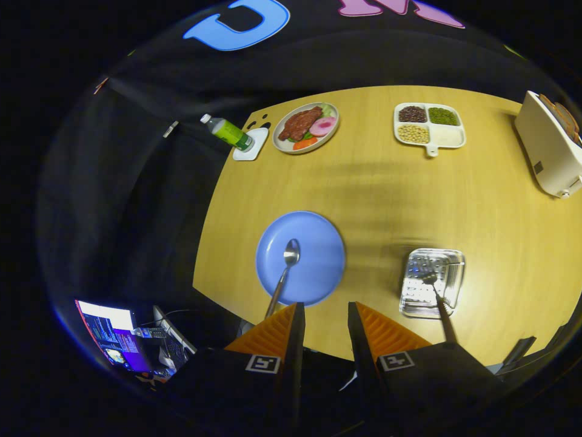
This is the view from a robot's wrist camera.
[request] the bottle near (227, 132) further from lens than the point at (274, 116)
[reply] no
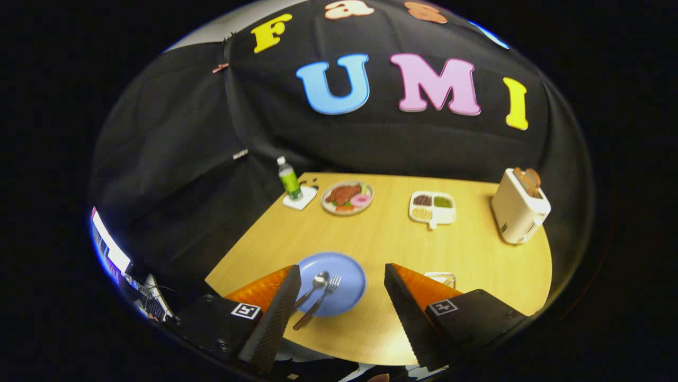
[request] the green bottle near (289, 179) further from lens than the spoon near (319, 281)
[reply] yes
